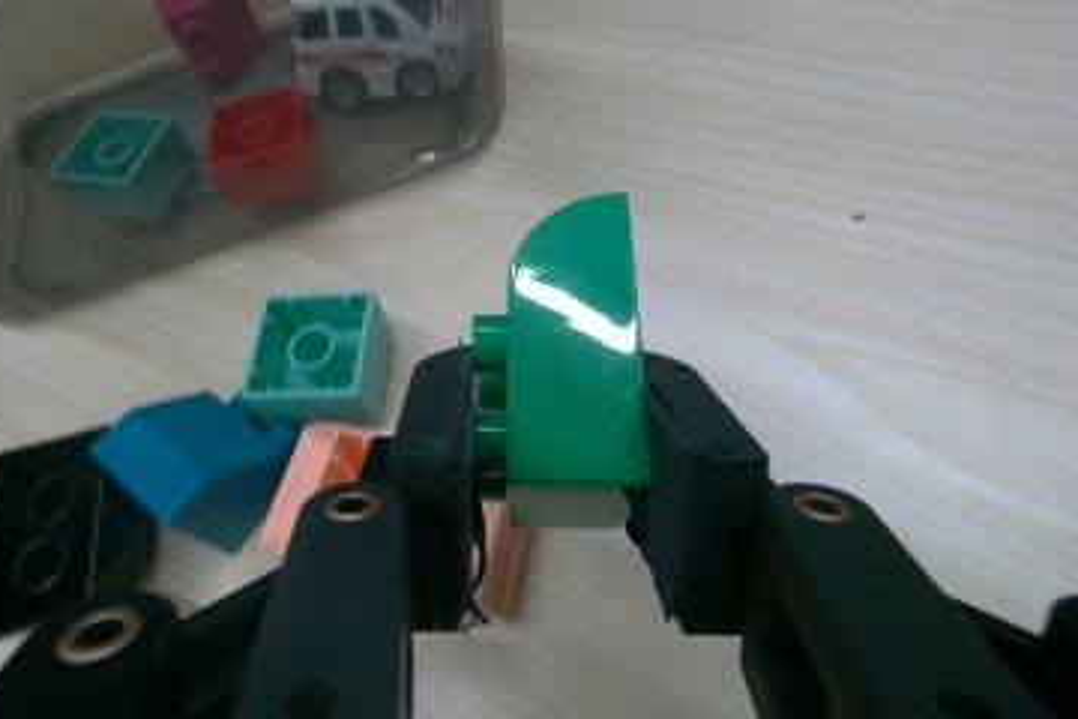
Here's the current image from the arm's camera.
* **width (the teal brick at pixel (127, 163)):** 3.1 cm
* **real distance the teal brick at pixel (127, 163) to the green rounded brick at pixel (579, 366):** 15.3 cm
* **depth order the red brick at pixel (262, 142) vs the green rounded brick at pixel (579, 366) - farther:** The red brick
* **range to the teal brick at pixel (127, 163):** 17.9 cm
